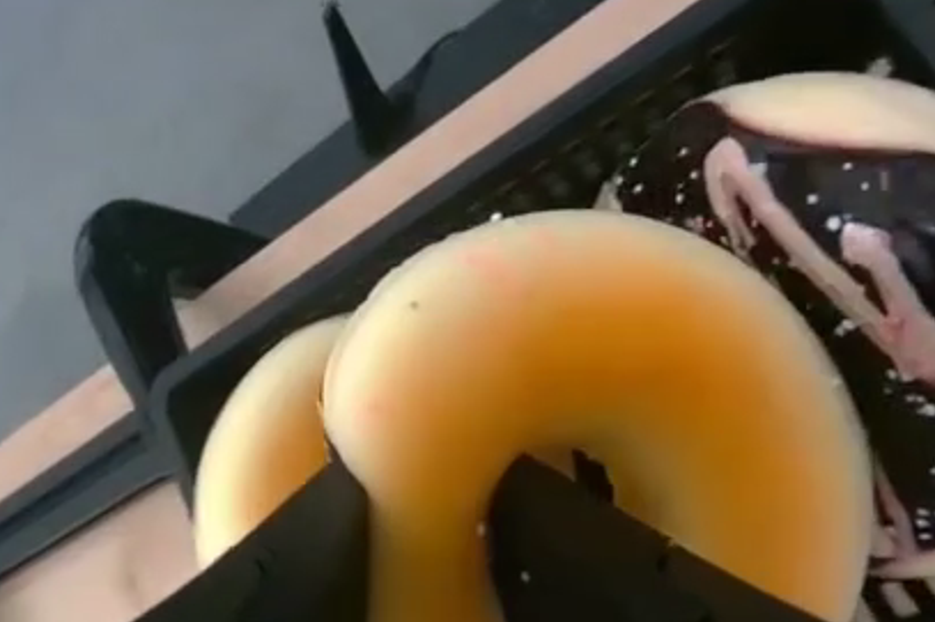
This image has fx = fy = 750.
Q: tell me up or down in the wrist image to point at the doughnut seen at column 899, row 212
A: up
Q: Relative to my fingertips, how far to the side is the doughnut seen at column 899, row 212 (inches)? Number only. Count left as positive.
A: -2.2
